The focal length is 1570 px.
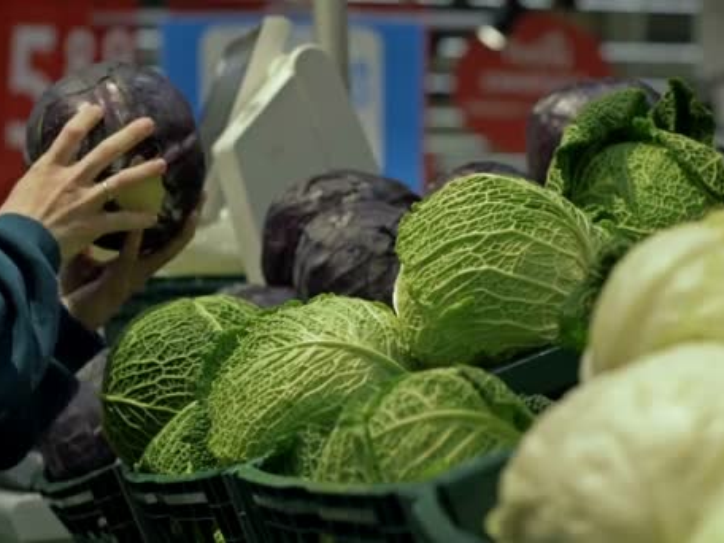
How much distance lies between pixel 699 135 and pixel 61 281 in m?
1.44

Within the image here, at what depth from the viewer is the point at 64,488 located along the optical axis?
8.75ft

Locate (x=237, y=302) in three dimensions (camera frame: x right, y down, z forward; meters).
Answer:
(-0.20, 0.05, 2.52)

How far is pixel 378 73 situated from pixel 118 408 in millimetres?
2770

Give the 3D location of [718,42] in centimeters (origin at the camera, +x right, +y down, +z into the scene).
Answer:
(267, -172, 1179)

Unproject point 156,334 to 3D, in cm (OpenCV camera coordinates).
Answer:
(-31, 10, 240)

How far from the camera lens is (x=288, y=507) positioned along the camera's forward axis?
159cm

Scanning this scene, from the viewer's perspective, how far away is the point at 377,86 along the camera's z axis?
5000mm

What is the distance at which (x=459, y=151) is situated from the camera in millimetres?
20507

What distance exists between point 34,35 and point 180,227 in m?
4.63

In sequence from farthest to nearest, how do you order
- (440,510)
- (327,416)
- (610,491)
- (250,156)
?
(250,156) > (327,416) > (440,510) > (610,491)

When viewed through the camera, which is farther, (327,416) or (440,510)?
(327,416)

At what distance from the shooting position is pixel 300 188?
305cm

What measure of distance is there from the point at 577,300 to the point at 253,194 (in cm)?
197

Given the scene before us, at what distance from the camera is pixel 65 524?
9.03 ft

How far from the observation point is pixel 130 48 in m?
7.58

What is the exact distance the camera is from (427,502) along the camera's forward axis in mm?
1317

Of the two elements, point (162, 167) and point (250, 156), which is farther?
point (250, 156)

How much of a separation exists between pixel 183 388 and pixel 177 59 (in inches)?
114

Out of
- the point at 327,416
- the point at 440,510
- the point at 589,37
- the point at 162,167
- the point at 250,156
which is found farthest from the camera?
the point at 589,37

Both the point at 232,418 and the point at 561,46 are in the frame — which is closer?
the point at 232,418

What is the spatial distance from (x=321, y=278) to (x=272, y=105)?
3.02 ft

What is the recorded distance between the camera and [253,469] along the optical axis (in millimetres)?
1719
